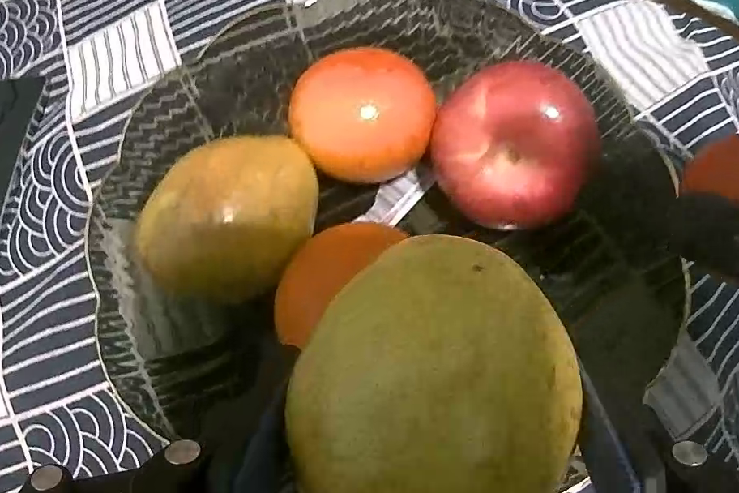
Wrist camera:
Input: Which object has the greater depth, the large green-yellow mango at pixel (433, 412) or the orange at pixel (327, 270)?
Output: orange
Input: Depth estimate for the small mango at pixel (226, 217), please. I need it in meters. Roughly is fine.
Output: 0.16
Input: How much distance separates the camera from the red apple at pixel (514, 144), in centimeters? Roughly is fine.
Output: 19
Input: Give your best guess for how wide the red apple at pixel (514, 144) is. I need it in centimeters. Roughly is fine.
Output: 7
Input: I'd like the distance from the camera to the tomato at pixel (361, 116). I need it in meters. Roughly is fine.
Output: 0.20
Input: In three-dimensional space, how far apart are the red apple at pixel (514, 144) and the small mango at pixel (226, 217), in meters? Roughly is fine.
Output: 0.11
